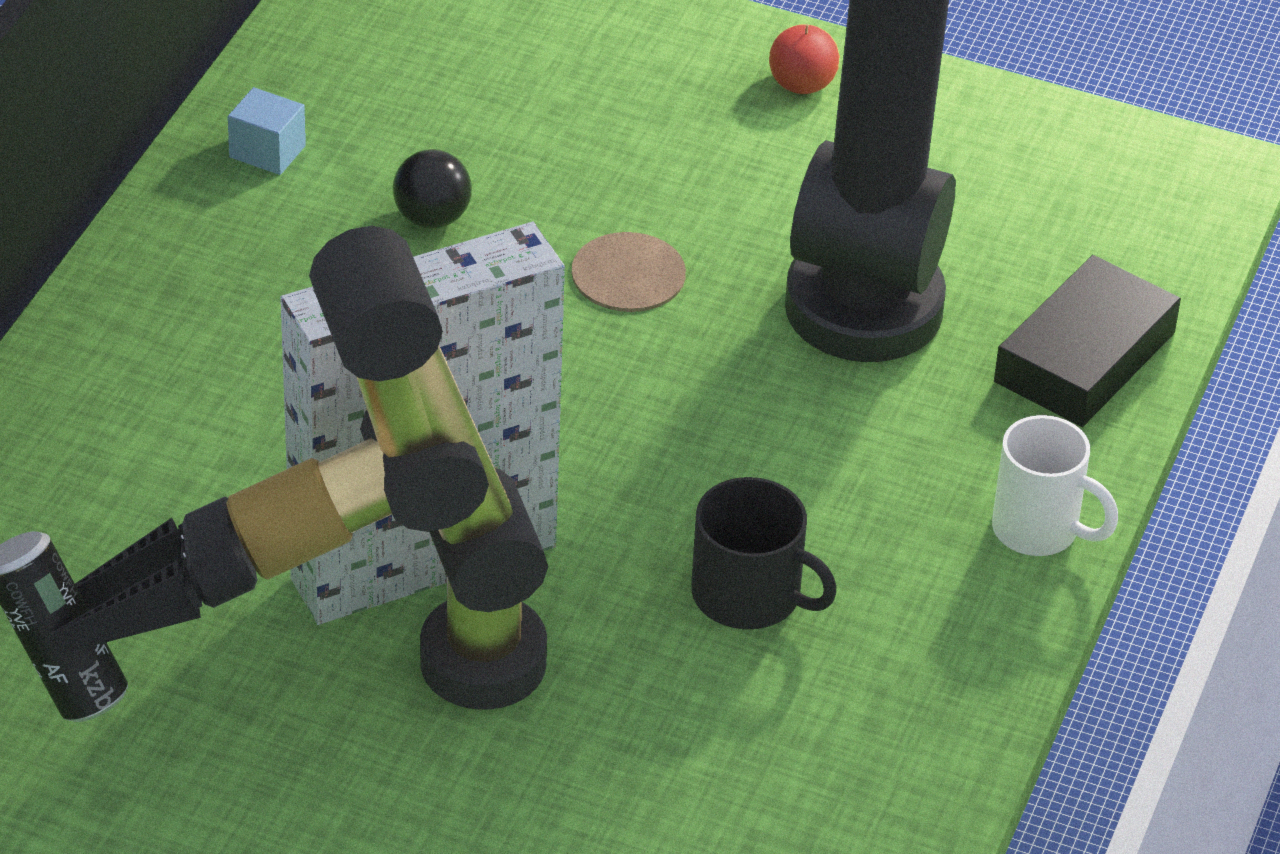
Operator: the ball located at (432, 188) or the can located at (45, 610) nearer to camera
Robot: The can
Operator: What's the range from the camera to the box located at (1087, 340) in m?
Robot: 3.24 m
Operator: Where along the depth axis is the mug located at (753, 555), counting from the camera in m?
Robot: 3.00 m
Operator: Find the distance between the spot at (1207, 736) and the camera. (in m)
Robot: 3.00 m
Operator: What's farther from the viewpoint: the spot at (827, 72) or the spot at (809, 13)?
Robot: The spot at (809, 13)
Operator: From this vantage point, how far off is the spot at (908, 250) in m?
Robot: 3.19 m
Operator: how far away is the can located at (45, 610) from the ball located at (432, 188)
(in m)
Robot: 0.66 m
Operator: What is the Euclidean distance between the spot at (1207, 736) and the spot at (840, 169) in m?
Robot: 0.55 m
